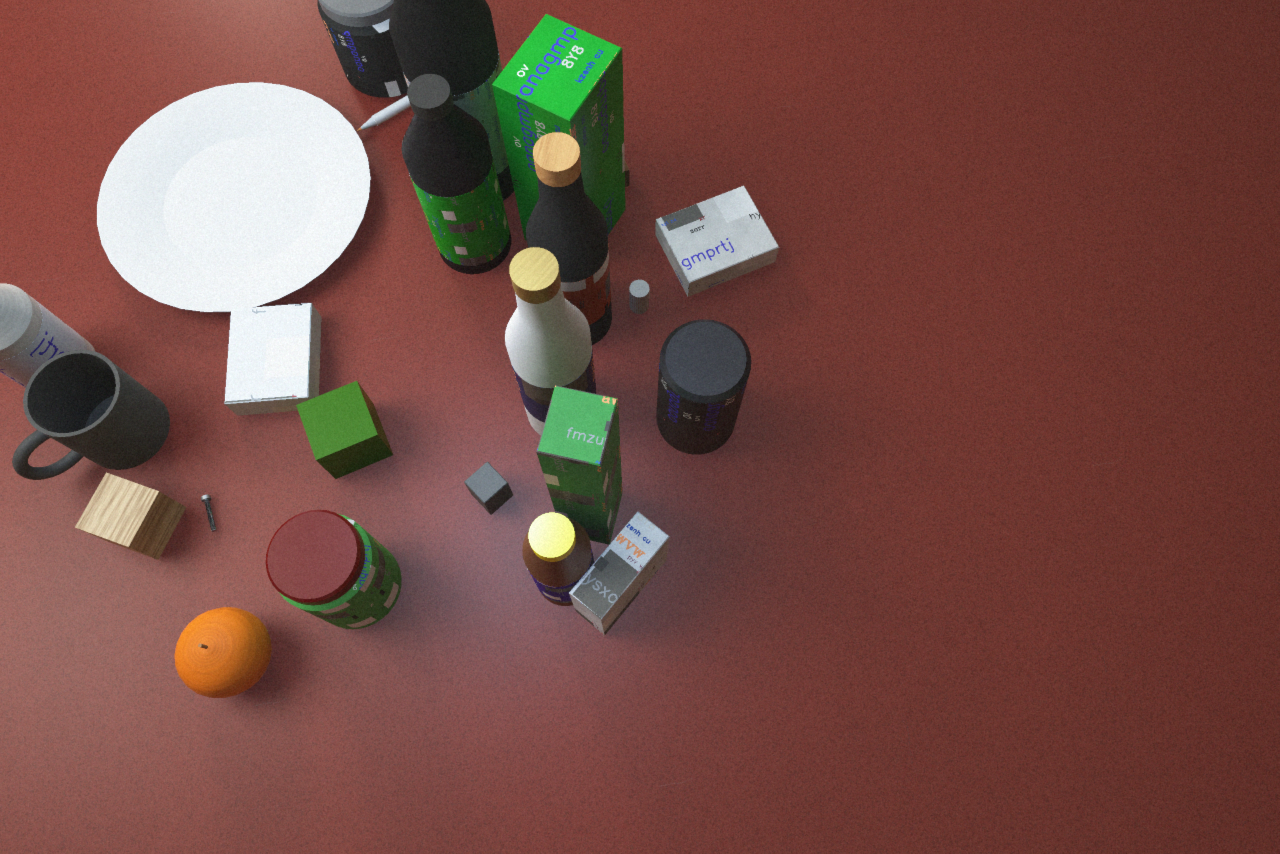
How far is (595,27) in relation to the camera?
91.9cm

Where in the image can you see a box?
(273, 358)

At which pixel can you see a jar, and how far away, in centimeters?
(333,569), 61.7 centimeters

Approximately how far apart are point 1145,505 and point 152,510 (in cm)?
78.3

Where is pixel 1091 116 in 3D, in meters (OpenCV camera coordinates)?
(0.432, -0.297, 0.884)

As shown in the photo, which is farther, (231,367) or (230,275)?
(230,275)

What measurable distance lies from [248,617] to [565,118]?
42.4cm

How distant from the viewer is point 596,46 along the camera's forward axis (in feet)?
2.151

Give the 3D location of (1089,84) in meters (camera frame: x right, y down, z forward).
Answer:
(0.436, -0.332, 0.898)

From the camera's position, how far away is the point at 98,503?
2.299 feet

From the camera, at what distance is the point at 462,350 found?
79.6cm

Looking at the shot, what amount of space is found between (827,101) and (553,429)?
1.692 feet

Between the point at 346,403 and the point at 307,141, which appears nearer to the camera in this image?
the point at 346,403

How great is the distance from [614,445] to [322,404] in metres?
0.265

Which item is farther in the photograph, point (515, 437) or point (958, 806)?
point (515, 437)

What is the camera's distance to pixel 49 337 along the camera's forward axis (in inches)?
28.61

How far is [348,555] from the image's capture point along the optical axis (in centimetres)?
62.0

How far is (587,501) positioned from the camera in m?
0.628

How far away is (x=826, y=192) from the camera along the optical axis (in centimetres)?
85.3
